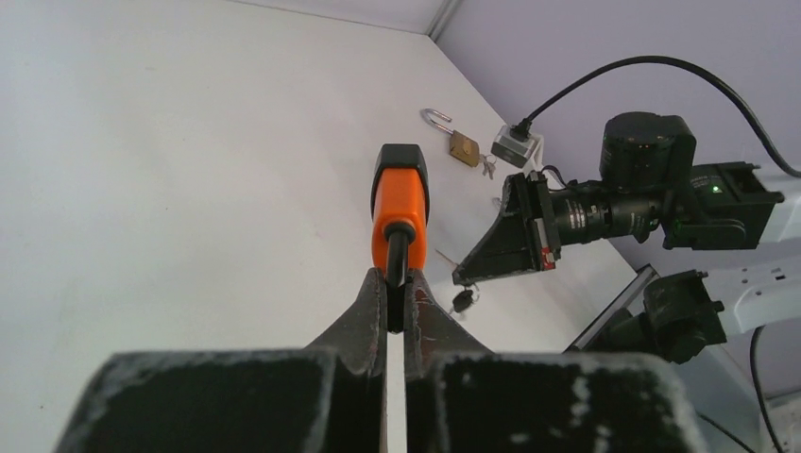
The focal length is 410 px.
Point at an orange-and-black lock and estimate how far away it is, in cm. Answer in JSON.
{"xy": [399, 200], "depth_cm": 14.1}
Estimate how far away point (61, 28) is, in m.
0.434
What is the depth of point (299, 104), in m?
0.560
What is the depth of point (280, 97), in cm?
54.9
